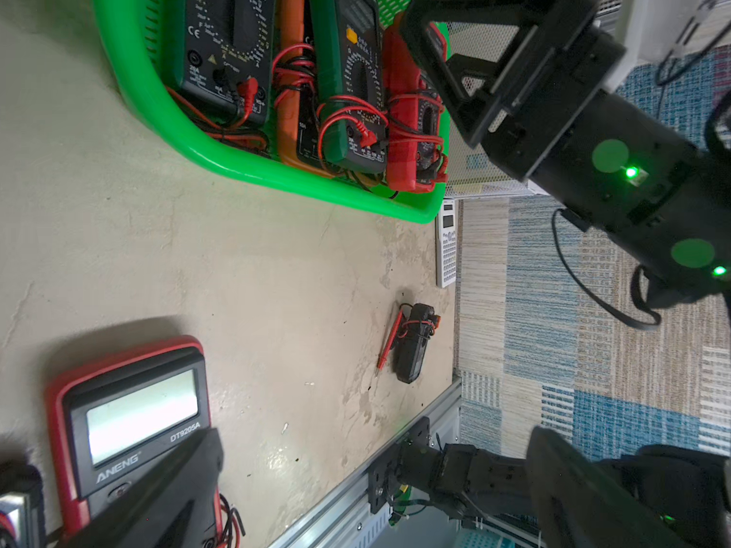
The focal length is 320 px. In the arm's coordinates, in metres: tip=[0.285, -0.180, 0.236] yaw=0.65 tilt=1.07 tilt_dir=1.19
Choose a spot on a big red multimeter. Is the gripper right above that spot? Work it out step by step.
Big red multimeter: at (126, 405)
Spot straight below the gripper: (99, 343)
Gap right in the image: about 0.004 m
Gap up in the image: about -0.032 m
Image right, in the arm's axes = (cos(yaw), sin(yaw)) = (cos(0.65), sin(0.65)) = (0.796, 0.605)
Image up, in the arm's axes = (-sin(yaw), cos(yaw)) = (-0.605, 0.796)
Move = gap right * image right + gap up * image up = 0.004 * (0.796, 0.605) + (-0.032) * (-0.605, 0.796) = (0.023, -0.023) m
New position = tip + move = (0.285, -0.180) + (0.023, -0.023) = (0.308, -0.203) m
Length of the move = sqrt(0.023^2 + (-0.023)^2) = 0.033 m
Lined up (within 0.02 m)? 0.033 >= 0.02, so no
